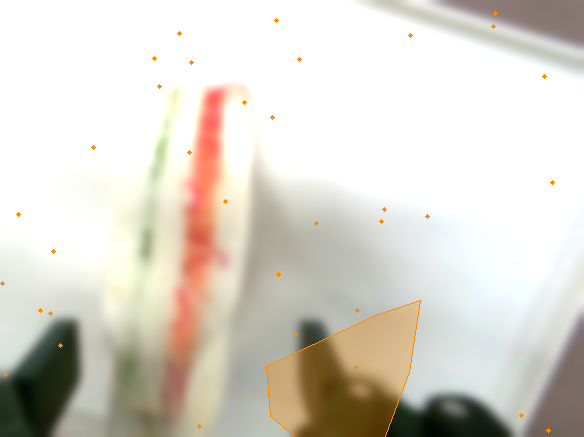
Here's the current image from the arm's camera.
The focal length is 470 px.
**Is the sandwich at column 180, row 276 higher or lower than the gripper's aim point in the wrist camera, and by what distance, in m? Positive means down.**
-0.021

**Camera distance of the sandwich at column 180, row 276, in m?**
0.162

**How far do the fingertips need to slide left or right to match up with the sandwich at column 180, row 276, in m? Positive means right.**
-0.004

